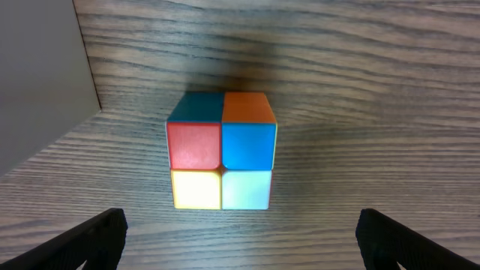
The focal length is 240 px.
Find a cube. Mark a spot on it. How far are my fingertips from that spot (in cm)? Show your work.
Where the fingertips would meet: at (237, 223), depth ~ 9.5 cm
Cube: at (245, 184), depth ~ 12.0 cm
Ahead = object depth - fingertip depth = 12.0 - 9.5 = 2.5 cm
Right of the fingertips ~ 0.4 cm
Down from the fingertips ~ -1.0 cm
Straight-line distance = sqrt(ahead**2 + right**2 + down**2) = sqrt(2.5**2 + 0.4**2 + (-1.0)**2) = 2.7 cm
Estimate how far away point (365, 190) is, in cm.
18.5
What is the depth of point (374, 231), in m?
0.082
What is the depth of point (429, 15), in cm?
13.6
